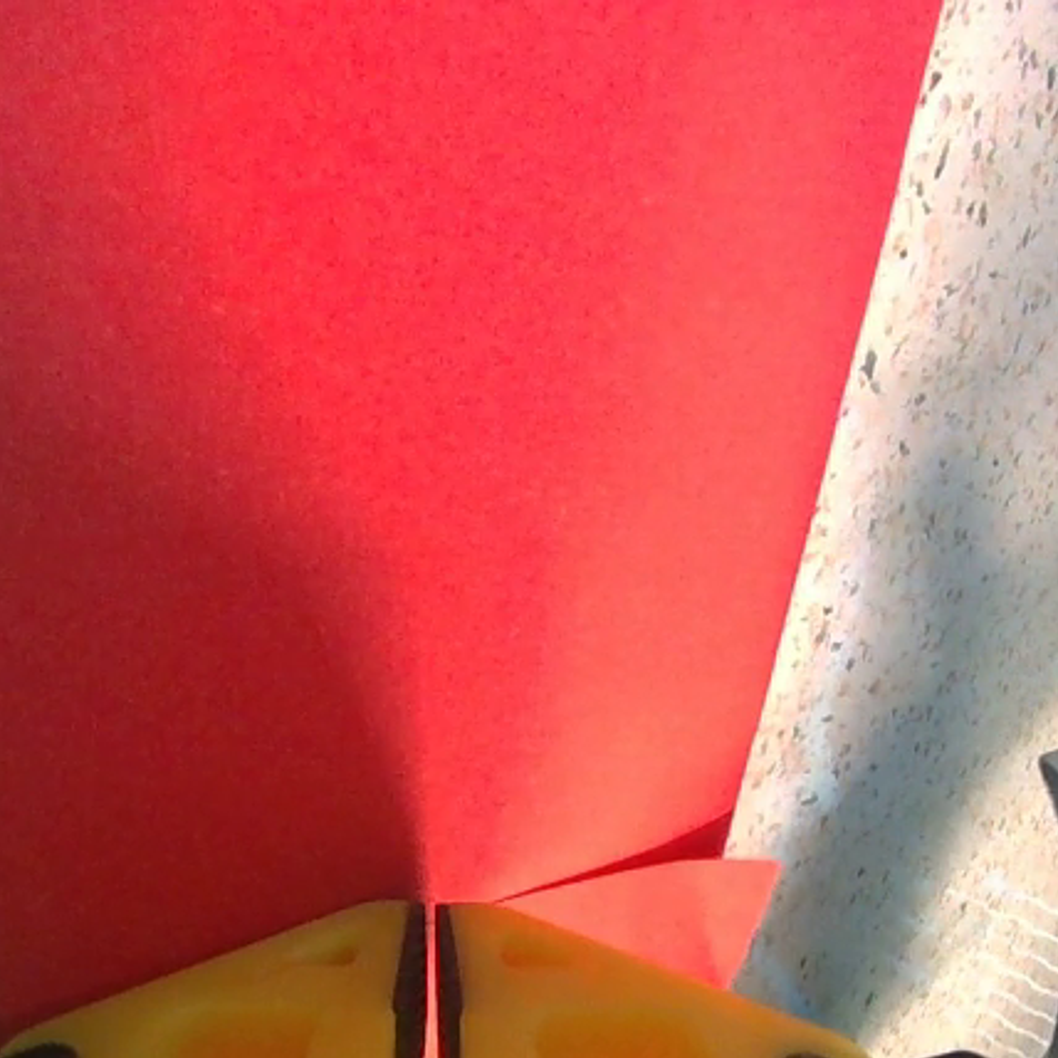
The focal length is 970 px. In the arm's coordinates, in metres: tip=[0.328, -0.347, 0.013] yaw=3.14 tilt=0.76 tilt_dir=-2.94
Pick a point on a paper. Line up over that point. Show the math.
Paper: pixel (416, 446)
Going straight down, the gripper lands at: (414, 935)
Offset right in the image ≈ 0.000 m
Offset up in the image ≈ 0.048 m
Image right, in the arm's axes = (cos(yaw), sin(yaw)) = (cos(3.14), sin(3.14)) = (-1.000, 0.002)
Image up, in the arm's axes = (-sin(yaw), cos(yaw)) = (-0.002, -1.000)
Move = offset right · image right + offset up · image up = 0.000 · (-1.000, 0.002) + 0.048 · (-0.002, -1.000) = (0.000, -0.048) m
Target = tip + move = (0.328, -0.347) + (0.000, -0.048) = (0.328, -0.395) m
Length of the move = √(0.000² + (-0.048)²) = 0.048 m
Already lined up (within 0.02 m)? 0.048 ≥ 0.02, so no
